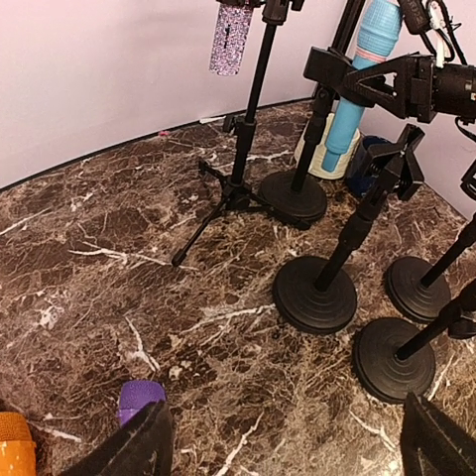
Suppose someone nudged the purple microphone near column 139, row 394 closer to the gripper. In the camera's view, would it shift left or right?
Right.

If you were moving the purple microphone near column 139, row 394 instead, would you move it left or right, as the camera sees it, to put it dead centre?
Right.

